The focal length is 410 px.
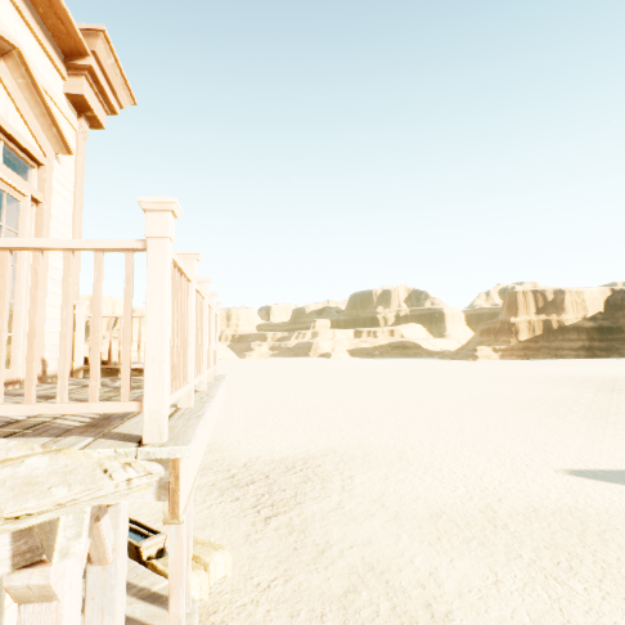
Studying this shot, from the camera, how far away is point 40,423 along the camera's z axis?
2.12 metres

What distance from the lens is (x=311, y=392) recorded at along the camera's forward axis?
112 ft

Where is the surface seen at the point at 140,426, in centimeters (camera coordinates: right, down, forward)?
(-88, 58, 206)

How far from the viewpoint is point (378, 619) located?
6.03 m

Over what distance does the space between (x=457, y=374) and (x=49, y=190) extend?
53620 millimetres

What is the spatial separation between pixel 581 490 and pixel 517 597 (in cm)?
617

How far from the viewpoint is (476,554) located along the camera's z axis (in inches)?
312

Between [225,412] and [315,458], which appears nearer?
[315,458]

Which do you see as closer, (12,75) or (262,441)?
(12,75)

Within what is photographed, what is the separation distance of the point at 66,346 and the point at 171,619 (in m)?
4.54

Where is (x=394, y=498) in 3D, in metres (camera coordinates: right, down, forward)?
(1.99, 4.66, 10.70)

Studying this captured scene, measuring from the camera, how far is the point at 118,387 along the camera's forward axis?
4169 mm

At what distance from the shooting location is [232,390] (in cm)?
3637

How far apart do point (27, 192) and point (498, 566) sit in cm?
911

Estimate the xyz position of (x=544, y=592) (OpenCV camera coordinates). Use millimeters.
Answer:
(3548, 4315, 6817)

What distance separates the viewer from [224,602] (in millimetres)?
6280

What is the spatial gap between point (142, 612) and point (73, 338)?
3.69m

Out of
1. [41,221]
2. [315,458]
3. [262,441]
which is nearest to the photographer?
[41,221]

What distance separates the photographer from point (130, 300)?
1745 millimetres

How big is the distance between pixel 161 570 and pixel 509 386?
1490 inches

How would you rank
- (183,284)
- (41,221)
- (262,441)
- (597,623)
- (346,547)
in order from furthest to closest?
1. (262,441)
2. (346,547)
3. (597,623)
4. (41,221)
5. (183,284)

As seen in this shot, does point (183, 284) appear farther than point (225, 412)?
No

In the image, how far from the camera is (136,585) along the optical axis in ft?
19.3
